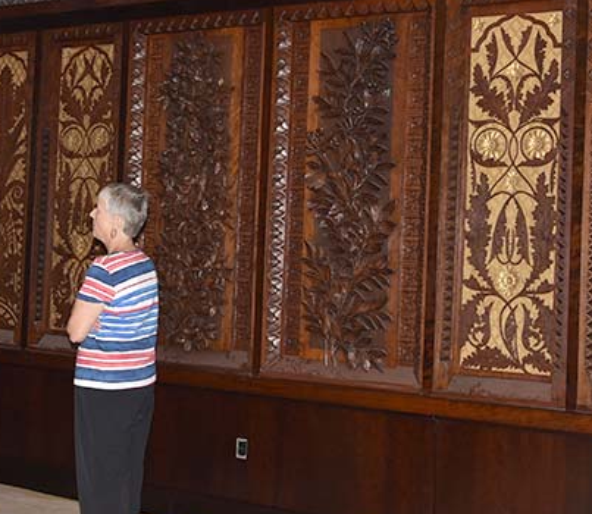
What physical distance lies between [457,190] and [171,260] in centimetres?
156

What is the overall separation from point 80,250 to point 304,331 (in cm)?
146

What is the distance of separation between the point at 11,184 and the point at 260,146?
1.71 m

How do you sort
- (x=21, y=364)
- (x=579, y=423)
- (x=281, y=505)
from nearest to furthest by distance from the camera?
(x=579, y=423) → (x=281, y=505) → (x=21, y=364)

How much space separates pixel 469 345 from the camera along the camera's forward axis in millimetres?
4770

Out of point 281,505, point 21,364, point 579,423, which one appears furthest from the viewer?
point 21,364

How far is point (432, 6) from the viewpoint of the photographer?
4.89 metres

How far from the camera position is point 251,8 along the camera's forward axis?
5451mm

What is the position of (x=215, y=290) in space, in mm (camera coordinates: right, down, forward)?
(-385, 157, 5505)

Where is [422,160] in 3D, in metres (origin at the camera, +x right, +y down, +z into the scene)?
(0.54, -0.41, 4.89)

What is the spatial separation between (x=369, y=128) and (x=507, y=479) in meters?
1.61

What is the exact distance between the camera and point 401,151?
16.2 feet

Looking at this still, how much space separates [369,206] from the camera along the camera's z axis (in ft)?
16.5

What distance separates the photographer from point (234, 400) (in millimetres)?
5399

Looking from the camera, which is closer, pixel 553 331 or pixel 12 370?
pixel 553 331

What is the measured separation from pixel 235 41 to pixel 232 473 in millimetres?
2047

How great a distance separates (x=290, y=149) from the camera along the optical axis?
5.29 meters

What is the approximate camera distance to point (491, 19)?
4.75m

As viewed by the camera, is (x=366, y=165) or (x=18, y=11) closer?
(x=366, y=165)

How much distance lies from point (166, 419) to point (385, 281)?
4.57ft

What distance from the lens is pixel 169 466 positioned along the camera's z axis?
18.5 ft

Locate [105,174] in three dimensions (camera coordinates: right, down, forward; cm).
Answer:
(-98, -43, 593)

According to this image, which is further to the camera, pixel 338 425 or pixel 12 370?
pixel 12 370
